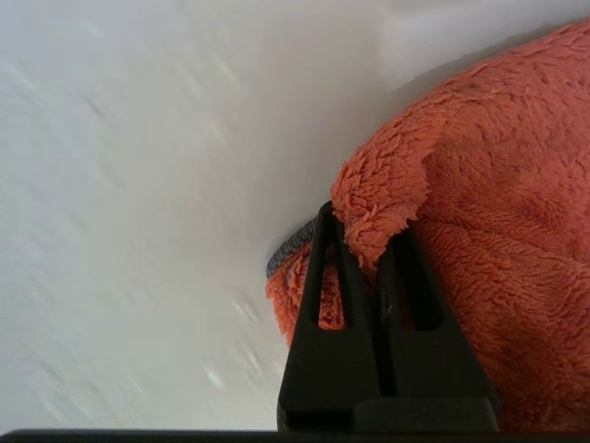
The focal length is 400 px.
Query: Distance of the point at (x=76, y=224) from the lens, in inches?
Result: 6.1 inches
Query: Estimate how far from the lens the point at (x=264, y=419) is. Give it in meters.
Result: 0.169 meters
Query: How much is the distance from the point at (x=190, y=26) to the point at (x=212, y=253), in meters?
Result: 0.079 meters
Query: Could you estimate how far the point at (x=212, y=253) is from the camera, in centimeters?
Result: 15.4 centimeters
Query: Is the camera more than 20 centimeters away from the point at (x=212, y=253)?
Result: No
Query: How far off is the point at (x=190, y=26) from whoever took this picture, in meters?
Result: 0.132 meters
